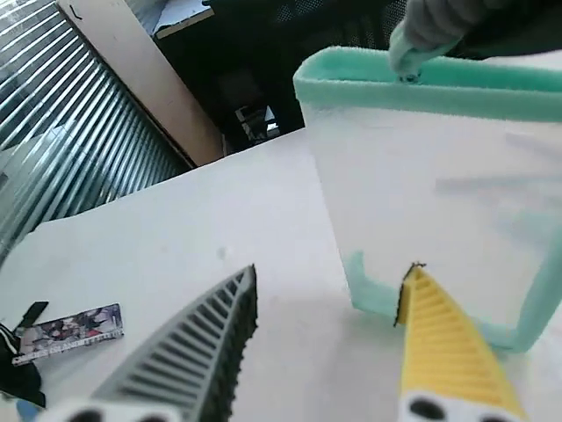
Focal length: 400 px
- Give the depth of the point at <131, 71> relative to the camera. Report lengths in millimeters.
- 1067 millimeters.
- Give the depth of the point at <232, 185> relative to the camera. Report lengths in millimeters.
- 533 millimeters.
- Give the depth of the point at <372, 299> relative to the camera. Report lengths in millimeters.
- 295 millimeters.
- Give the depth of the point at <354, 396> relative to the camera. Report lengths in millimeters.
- 282 millimeters.
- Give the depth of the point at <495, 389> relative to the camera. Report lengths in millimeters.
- 84 millimeters.
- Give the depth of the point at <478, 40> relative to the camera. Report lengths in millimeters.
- 112 millimeters.
